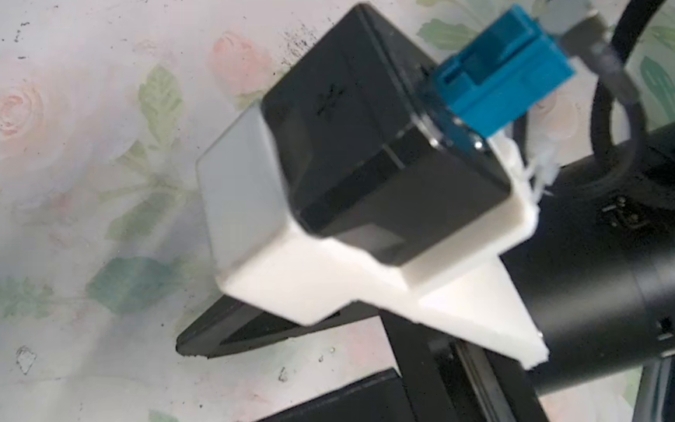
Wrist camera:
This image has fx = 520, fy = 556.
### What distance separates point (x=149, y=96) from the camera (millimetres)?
319mm.

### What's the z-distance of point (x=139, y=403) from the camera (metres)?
I'd estimate 0.260m.

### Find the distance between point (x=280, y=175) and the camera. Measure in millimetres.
Its depth is about 87mm.

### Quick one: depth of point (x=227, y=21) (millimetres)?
That's 358mm.

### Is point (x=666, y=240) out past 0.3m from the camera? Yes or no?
no

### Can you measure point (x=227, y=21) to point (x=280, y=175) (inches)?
Estimated: 12.0in.

